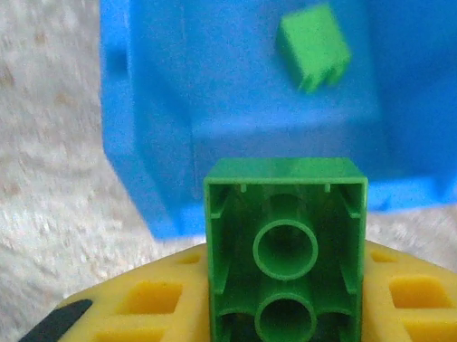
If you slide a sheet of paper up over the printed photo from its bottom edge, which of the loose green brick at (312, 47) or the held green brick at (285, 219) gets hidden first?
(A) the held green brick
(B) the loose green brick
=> (A)
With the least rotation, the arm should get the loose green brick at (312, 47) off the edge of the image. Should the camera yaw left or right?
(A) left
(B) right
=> (A)
